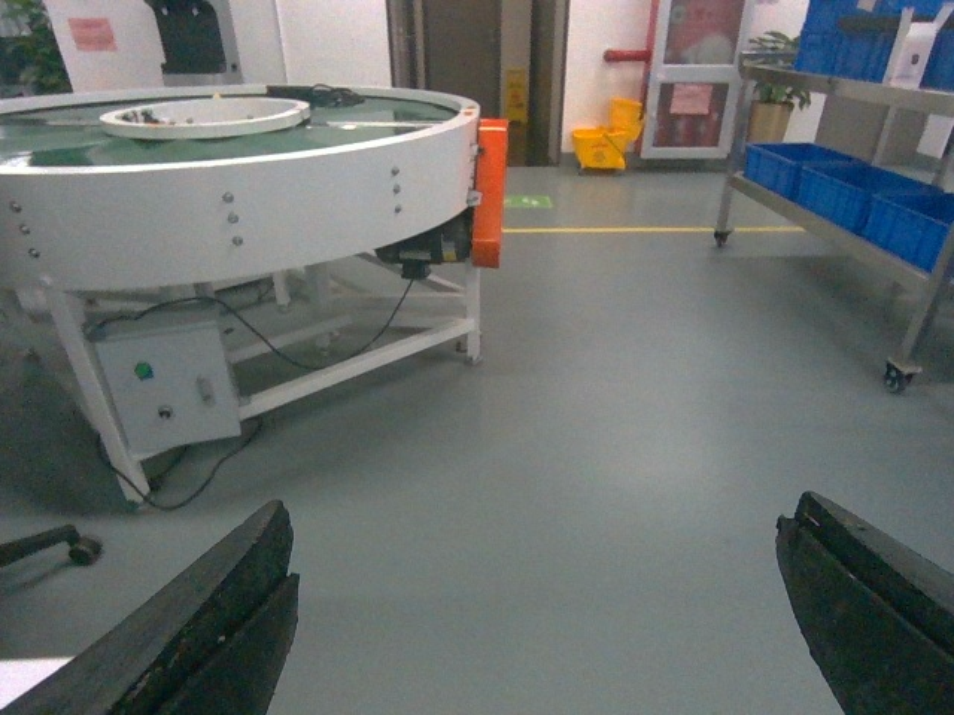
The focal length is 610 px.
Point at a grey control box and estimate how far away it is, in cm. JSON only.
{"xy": [166, 388], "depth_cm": 141.1}
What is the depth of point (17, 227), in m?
1.140
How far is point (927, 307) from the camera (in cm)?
189.2
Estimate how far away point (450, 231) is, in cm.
181.0
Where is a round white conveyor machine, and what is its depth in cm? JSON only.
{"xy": [240, 179], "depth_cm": 121.0}
